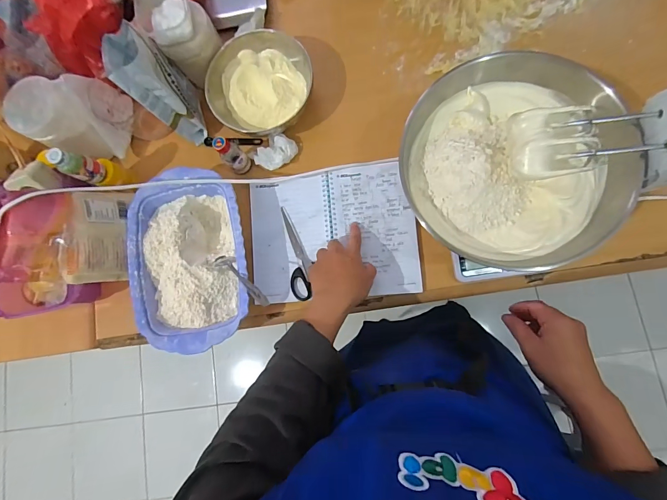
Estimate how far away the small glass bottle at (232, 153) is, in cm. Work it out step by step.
Edge pixels: (214, 137), (247, 172)
Real span ≈ 7.7 cm
Apparent span = √((247 - 214)² + (172 - 137)²) = 48 px
Focal length ≈ 340 px
Distance from the camera = focal length · real span / apparent span = 340 · 7.7 / 48 = 54.5 cm
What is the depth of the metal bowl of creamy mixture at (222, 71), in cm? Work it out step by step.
Edge pixels: (204, 80), (313, 80)
Real span ≈ 18.4 cm
Apparent span = 313 - 204 = 109 px
Distance from the camera = focal length · real span / apparent span = 340 · 18.4 / 109 = 57.4 cm
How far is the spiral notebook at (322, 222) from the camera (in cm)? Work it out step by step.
Edge pixels: (251, 233), (417, 234)
Real span ≈ 26.9 cm
Apparent span = √((417 - 251)² + (234 - 233)²) = 166 px
Distance from the camera = focal length · real span / apparent span = 340 · 26.9 / 166 = 55.1 cm
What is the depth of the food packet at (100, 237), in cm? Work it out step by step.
Edge pixels: (96, 192), (96, 282)
Real span ≈ 13.5 cm
Apparent span = 282 - 192 = 90 px
Distance from the camera = focal length · real span / apparent span = 340 · 13.5 / 90 = 51.0 cm
